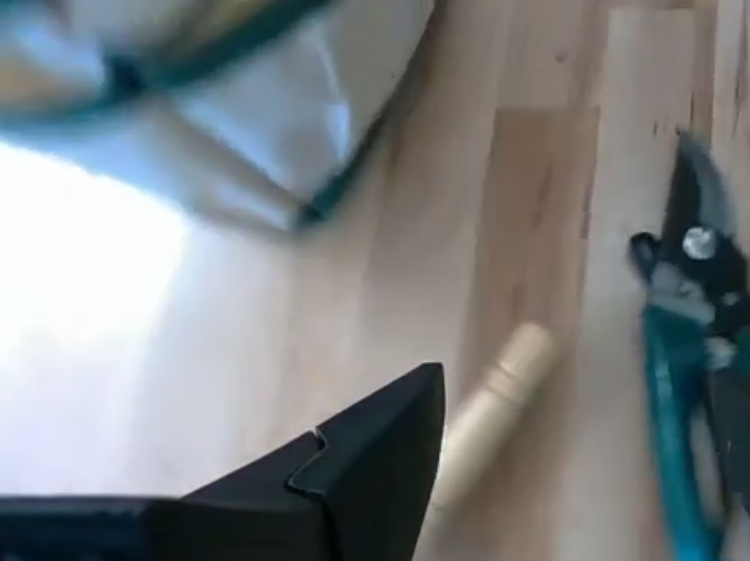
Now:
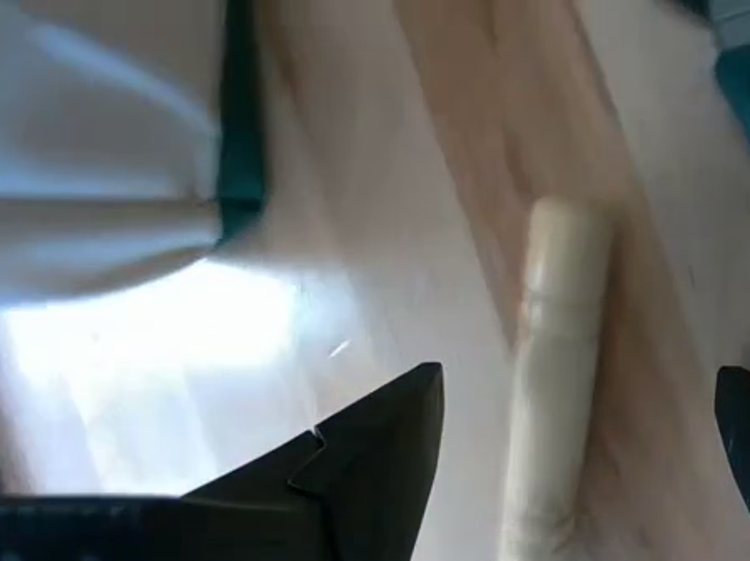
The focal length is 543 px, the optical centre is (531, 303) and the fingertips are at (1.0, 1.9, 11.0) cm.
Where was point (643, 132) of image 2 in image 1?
[595, 316]
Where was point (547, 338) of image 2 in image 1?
[499, 395]
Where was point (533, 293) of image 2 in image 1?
[502, 366]
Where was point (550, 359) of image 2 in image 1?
[496, 409]
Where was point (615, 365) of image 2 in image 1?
[526, 429]
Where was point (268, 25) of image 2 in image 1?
[394, 127]
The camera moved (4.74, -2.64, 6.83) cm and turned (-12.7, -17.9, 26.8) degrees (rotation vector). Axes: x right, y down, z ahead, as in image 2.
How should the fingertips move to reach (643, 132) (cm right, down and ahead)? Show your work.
Match in image 1: (595, 316)
Lens distortion: small
With the camera's turn undone = (595, 316) rotated by (12.7, 17.9, -26.8) degrees = (747, 116)
Disparity in x = 747 - 643 = 104 px
Pixels from centre = 747 - 531 = 216 px
Depth = (focal length * move right - pixels from centre * move ahead) / disparity = (543 * 4.74 - 216 * 6.83) / 104 = (2573.82 - 1475.28) / 104 = 1098.54 / 104 = 10.6 cm
Right of the camera = (x - centre x) * depth / focal length = (643 - 531) * 10.6 / 543 = 2.2 cm
Down from the camera = (y - centre y) * depth / focal length = (132 - 303) * 10.6 / 543 = -3.3 cm
From the fingertips = (right, down, depth) - fingertips = (2.2, -3.3, 10.6) - (1.0, 1.9, 11.0) = (1.2, -5.2, -0.4) cm
Would the fingertips close on that exact spot? no
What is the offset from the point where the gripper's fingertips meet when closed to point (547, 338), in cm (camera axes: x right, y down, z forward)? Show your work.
Match in image 1: (499, 395)
Lens distortion: small
With the camera's turn undone = (499, 395) rotated by (12.7, 17.9, -26.8) degrees = (684, 243)
Disparity in x = 684 - 547 = 137 px
Pixels from centre = 684 - 531 = 153 px
Depth = (focal length * move right - pixels from centre * move ahead) / disparity = (543 * 4.74 - 153 * 6.83) / 137 = (2573.82 - 1044.99) / 137 = 1528.83 / 137 = 11.2 cm
Right of the camera = (x - centre x) * depth / focal length = (547 - 531) * 11.2 / 543 = 0.3 cm
Down from the camera = (y - centre y) * depth / focal length = (338 - 303) * 11.2 / 543 = 0.7 cm
From the fingertips = (right, down, depth) - fingertips = (0.3, 0.7, 11.2) - (1.0, 1.9, 11.0) = (-0.7, -1.2, 0.2) cm
Would the fingertips close on that exact spot? maybe
